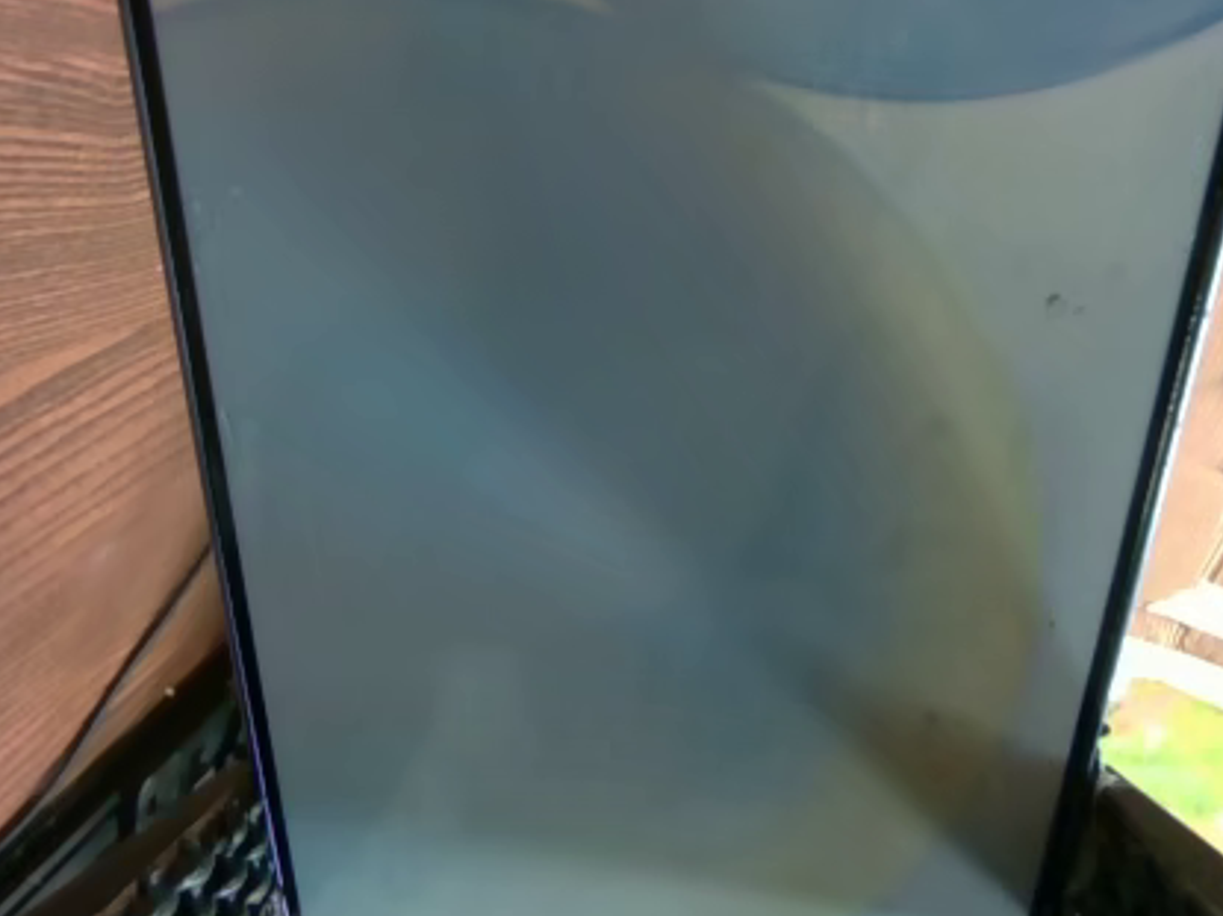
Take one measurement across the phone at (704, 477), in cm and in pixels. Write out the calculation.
Physical size: about 7.6 cm
Edge pixels: (204, 477), (1156, 477)
Size in the image = 1156 - 204 = 952 px
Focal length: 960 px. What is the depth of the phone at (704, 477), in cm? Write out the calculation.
Depth = focal length * physical size / size in the image = 960 * 7.6 / 952 = 7.7 cm
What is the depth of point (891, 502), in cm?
7.7
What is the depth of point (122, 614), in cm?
40.8
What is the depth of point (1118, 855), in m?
0.08
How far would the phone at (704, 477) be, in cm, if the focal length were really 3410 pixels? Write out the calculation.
Depth = focal length * physical size / size in the image = 3410 * 7.6 / 952 = 27.2 cm
